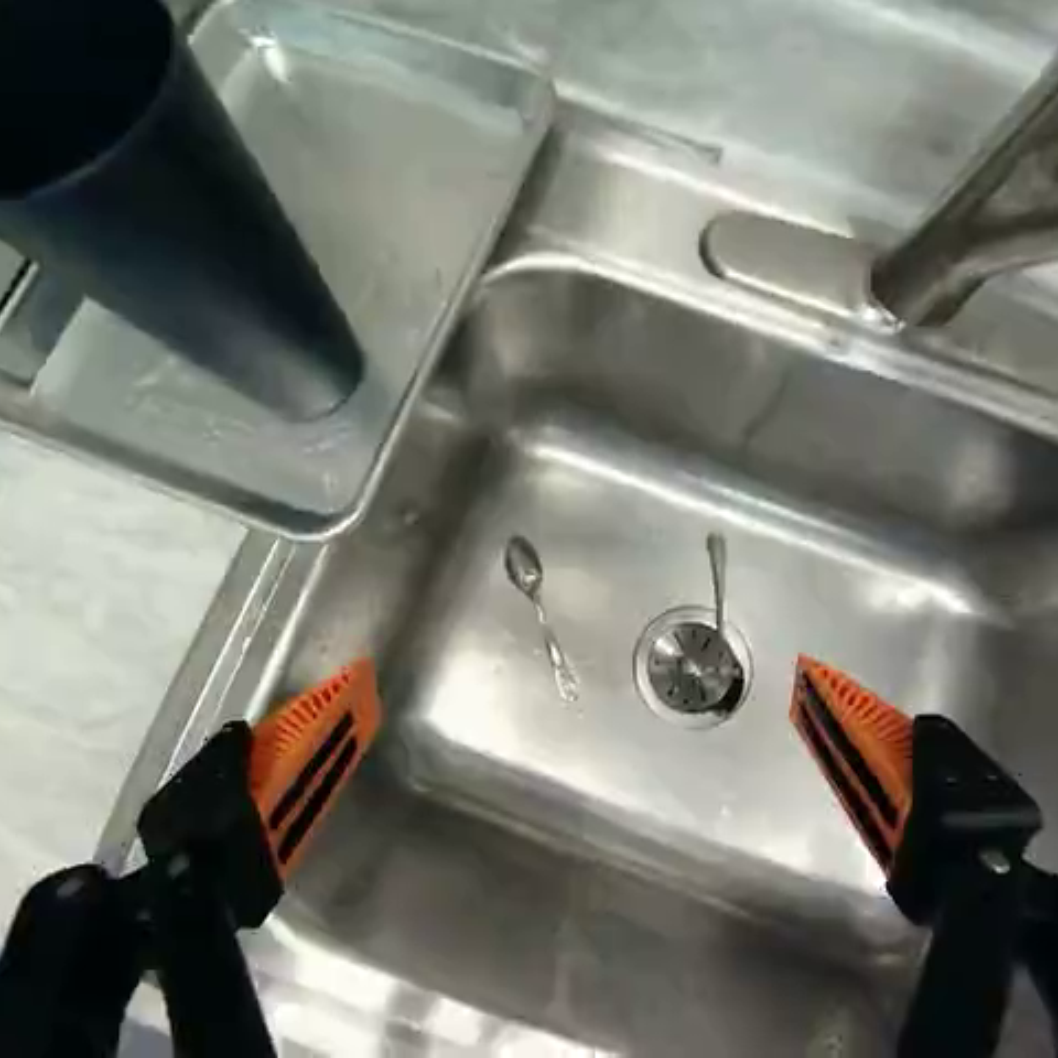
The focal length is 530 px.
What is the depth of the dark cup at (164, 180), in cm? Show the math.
Physical span: about 8.0 cm
Endpoints: (89, 296), (218, 99)
Span in pixels = sqrt((218 - 89)^2 + (296 - 99)^2) = 235 px
Depth = focal length * physical span / span in pixels = 530 * 8.0 / 235 = 18.0 cm
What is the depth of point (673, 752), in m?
0.485
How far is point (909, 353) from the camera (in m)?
0.326
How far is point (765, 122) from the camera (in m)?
0.332
